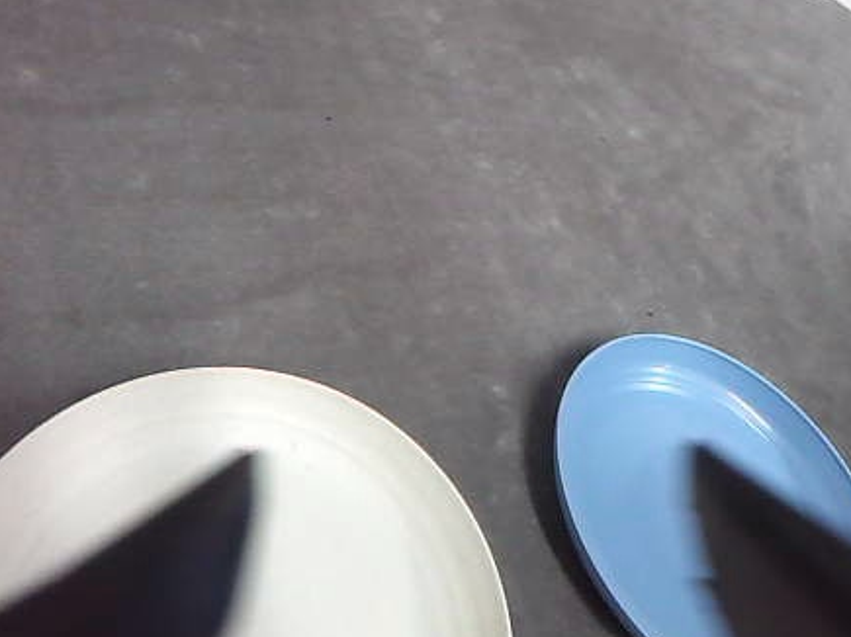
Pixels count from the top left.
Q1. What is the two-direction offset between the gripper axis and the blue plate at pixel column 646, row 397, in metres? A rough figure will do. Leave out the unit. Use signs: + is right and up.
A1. [0.09, -0.17]

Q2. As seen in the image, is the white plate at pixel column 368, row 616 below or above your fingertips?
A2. below

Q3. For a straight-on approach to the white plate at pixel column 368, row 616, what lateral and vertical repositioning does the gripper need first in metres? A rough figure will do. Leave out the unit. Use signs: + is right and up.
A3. [-0.04, -0.18]

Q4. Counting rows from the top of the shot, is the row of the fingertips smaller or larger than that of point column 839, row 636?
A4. smaller

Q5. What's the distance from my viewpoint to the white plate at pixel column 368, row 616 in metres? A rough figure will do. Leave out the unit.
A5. 0.34

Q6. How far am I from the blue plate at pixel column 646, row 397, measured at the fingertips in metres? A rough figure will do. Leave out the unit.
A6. 0.38

